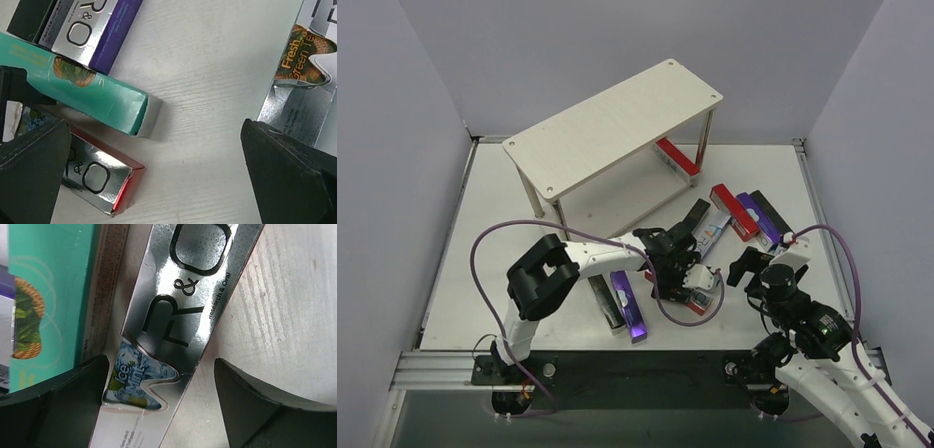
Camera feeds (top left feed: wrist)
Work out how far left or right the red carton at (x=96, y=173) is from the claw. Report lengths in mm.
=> 48 mm left
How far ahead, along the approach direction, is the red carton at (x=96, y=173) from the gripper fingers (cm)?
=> 4 cm
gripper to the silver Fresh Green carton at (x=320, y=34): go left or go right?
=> Right
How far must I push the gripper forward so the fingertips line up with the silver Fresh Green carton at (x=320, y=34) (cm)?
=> 11 cm
